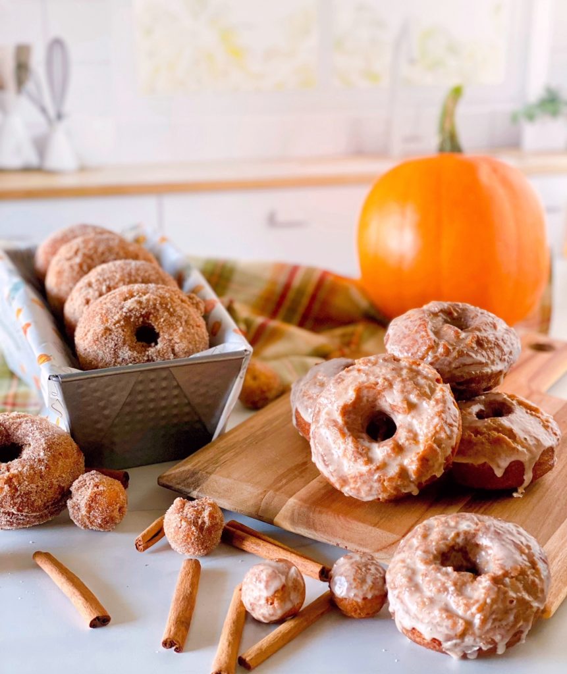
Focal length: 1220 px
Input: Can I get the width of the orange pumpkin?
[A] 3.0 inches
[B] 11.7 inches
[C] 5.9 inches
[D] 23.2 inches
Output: [C]
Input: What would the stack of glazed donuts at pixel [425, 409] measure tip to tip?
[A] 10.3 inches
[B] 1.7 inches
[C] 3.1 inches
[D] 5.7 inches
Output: [D]
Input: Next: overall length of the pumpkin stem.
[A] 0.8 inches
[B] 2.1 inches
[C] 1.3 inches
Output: [B]
